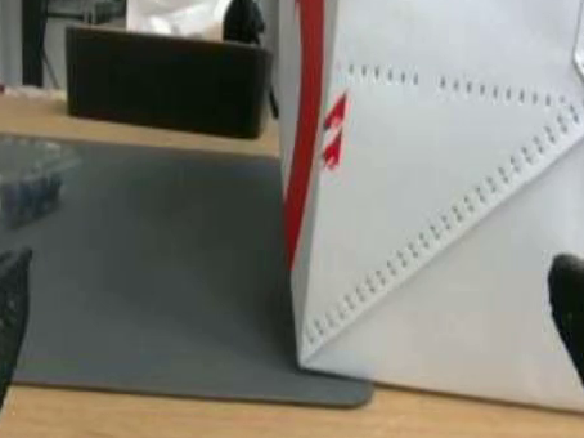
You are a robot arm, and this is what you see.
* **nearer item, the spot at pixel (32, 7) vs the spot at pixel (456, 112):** The spot at pixel (456, 112).
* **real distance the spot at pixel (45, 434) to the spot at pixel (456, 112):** 17 cm.
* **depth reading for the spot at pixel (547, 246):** 24 cm.
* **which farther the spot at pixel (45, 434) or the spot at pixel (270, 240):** The spot at pixel (270, 240).
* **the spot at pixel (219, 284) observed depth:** 33 cm.
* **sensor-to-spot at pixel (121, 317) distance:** 28 cm.
